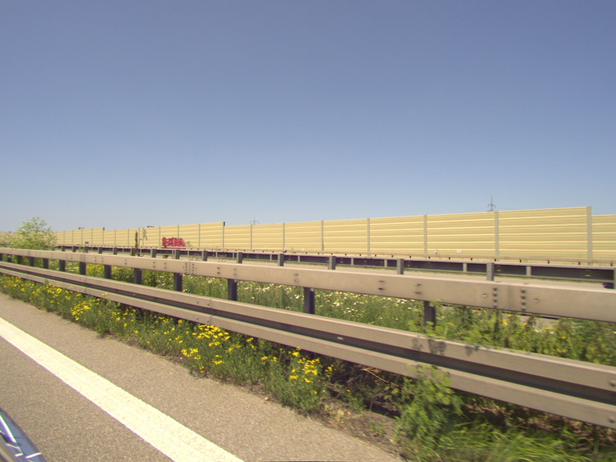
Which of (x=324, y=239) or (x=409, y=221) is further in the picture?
(x=324, y=239)

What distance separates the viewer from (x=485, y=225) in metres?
26.0

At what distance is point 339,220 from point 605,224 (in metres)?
18.7

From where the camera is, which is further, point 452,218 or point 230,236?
point 230,236

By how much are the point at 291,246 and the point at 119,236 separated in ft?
128

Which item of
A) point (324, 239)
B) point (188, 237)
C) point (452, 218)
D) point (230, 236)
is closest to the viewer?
point (452, 218)

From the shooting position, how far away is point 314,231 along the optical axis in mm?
35971

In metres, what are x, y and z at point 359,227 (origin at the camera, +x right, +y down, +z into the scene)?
(4.37, -0.27, 32.63)

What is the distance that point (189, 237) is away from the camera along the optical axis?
49663 millimetres

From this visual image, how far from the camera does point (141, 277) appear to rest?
28.1 ft

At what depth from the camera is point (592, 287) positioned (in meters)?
2.30

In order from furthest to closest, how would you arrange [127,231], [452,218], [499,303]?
[127,231]
[452,218]
[499,303]

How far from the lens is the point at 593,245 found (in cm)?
2209

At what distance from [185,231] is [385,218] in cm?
2973

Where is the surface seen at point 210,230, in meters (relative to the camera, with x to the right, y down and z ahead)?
(-11.94, -0.13, 46.83)

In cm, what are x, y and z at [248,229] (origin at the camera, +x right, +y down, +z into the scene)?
(-647, -15, 4207)

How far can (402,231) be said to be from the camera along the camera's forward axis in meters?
30.0

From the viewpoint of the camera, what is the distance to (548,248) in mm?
23507

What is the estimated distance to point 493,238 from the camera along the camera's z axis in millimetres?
25642

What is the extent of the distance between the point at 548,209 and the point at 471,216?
4578 millimetres

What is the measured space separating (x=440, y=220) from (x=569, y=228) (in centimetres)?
783

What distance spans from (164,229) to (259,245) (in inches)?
786

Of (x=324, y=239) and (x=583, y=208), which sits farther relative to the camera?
(x=324, y=239)
